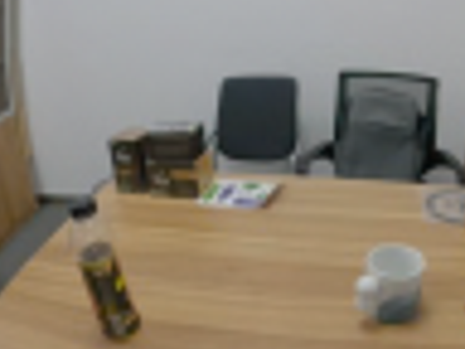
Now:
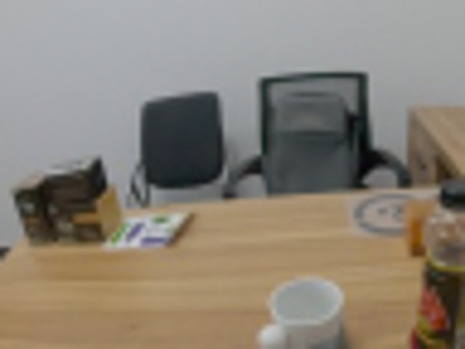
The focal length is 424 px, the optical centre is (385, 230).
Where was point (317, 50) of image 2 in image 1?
[392, 51]
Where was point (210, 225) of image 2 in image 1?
[298, 195]
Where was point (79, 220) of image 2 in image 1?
[176, 176]
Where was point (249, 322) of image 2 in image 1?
[339, 277]
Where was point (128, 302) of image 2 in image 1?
[225, 250]
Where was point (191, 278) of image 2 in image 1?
[284, 237]
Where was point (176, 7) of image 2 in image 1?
out of view
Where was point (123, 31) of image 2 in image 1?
[209, 8]
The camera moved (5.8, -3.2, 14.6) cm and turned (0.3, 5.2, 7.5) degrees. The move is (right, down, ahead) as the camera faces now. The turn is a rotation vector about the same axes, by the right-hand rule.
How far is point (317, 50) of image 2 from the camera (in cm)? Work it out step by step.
Same point in image 1: (392, 51)
Lens distortion: too large to triangulate
Estimated depth ≈ 176.3 cm
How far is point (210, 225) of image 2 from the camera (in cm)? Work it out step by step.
Same point in image 1: (298, 195)
Lens distortion: too large to triangulate
Estimated depth ≈ 82.8 cm
